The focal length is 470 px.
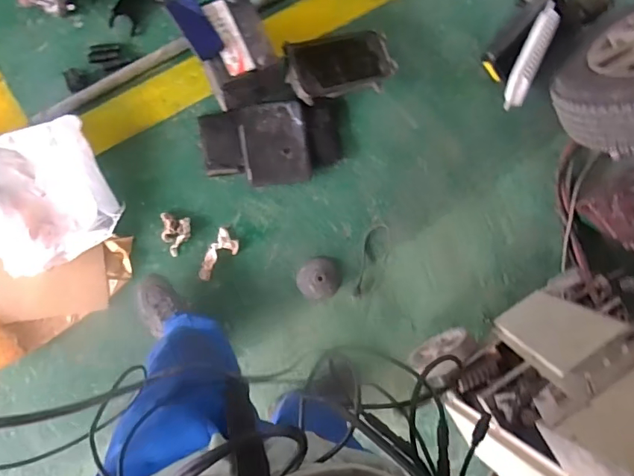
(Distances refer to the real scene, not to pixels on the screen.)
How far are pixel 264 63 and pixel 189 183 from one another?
38.1cm

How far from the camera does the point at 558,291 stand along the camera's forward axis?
125.6 centimetres

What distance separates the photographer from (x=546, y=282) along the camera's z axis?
1.351 metres

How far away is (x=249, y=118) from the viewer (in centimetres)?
127.8

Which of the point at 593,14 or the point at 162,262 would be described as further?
the point at 593,14

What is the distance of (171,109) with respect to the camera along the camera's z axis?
1.283 m

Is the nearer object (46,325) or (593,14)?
(46,325)

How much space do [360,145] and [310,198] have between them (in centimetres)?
21.1

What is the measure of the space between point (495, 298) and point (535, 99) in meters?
0.589

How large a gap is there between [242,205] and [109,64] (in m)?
0.519

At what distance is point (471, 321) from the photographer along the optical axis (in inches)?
52.81

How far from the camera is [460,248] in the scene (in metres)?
1.336

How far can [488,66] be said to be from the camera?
1348mm

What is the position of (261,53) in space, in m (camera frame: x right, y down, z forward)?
(-0.136, -0.452, 1.153)

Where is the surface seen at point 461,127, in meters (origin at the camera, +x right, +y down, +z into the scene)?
(0.427, -0.327, 1.391)

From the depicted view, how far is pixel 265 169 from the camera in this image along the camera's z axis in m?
1.289

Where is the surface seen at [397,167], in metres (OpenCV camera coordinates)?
(0.232, -0.202, 1.350)

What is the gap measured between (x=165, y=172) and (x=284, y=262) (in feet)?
1.320

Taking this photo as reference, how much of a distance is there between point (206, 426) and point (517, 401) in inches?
28.06

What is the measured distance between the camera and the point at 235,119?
1328mm
